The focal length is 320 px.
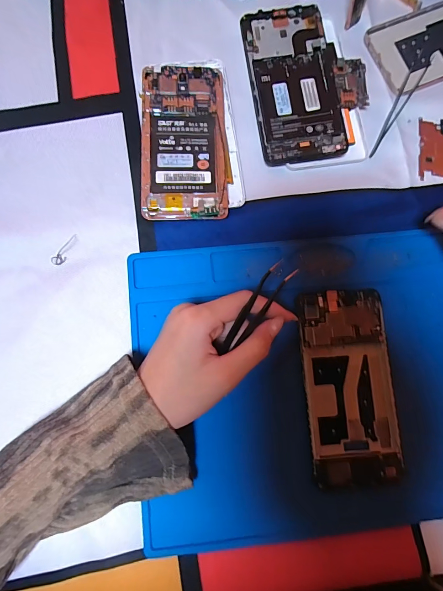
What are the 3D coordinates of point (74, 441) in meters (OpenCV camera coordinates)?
(-0.090, 0.090, 0.198)

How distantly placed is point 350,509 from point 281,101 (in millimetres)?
345

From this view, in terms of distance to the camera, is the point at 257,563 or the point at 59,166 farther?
the point at 59,166

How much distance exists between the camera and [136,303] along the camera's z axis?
0.866 ft

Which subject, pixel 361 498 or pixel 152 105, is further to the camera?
pixel 152 105

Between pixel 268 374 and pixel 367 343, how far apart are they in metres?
0.084

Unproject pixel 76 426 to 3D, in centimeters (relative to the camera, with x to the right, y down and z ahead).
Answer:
(-9.4, 8.5, 20.9)

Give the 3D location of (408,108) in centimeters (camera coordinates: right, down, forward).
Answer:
(17.4, -17.5, 30.1)

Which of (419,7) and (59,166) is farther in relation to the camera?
(419,7)

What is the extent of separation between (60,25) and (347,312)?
0.369 m

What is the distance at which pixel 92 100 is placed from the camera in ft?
0.964

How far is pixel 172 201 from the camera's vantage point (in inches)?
10.52

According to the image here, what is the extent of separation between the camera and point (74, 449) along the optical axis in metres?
0.197

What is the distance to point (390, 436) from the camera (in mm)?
254

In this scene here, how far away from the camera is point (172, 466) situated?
23.1cm

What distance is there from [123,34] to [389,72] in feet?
0.832

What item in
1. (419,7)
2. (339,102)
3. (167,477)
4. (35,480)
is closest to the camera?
(35,480)

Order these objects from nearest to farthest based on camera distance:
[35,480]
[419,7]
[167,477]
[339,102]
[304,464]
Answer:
[35,480] → [167,477] → [304,464] → [339,102] → [419,7]

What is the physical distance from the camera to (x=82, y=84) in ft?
0.962

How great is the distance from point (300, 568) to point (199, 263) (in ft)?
0.827

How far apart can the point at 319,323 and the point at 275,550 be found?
18.1 centimetres

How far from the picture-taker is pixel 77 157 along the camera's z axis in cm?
28.6

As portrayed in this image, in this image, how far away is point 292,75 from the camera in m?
0.290
